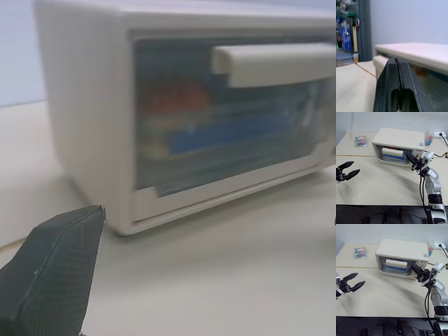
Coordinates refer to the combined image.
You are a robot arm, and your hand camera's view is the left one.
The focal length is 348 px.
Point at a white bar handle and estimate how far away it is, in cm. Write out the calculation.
Location: (286, 63)
Opposite edges: (275, 45), (277, 85)
Apparent size = √((277 − 275)² + (85 − 45)²) = 40 px
True size ≈ 2.9 cm
Distance from the camera = focal length × true size / apparent size = 348 × 2.9 / 40 = 25.2 cm
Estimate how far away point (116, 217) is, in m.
0.269
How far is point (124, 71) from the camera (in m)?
0.211
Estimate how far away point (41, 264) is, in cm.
6.5
